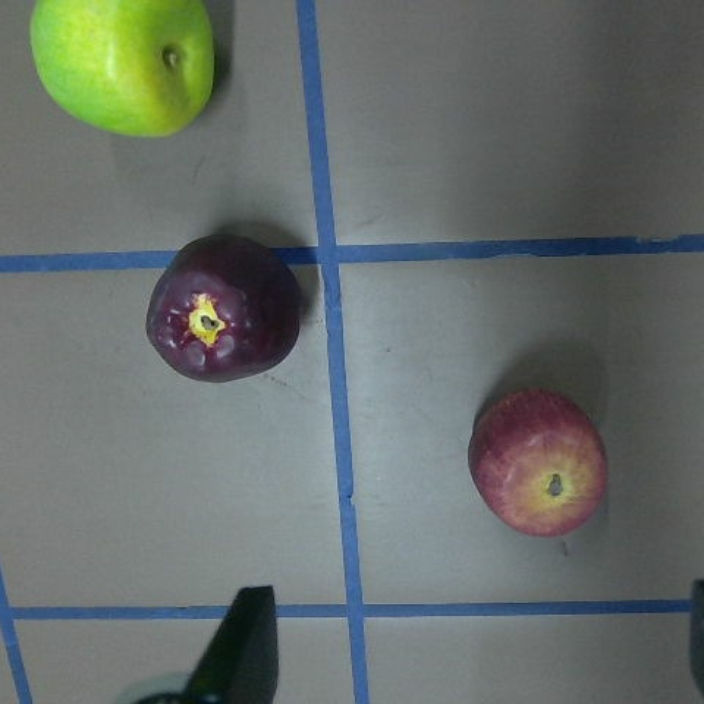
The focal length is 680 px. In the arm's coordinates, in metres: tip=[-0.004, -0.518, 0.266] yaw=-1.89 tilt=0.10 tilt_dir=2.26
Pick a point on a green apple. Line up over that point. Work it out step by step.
Green apple: at (126, 65)
Spot straight below the gripper: (472, 366)
Error right in the picture ≈ -0.153 m
Error up in the picture ≈ 0.159 m
Picture right, in the arm's axes = (cos(yaw), sin(yaw)) = (cos(-1.89), sin(-1.89)) = (-0.314, -0.949)
Picture up, in the arm's axes = (-sin(yaw), cos(yaw)) = (0.949, -0.314)
Move = error right × picture right + error up × picture up = -0.153 × (-0.314, -0.949) + 0.159 × (0.949, -0.314) = (0.199, 0.095) m
Goal = tip + move = (-0.004, -0.518) + (0.199, 0.095) = (0.195, -0.423) m
Distance to move = √(0.199² + 0.095²) = 0.221 m
Already lined up (within 0.02 m)? 0.221 ≥ 0.02, so no
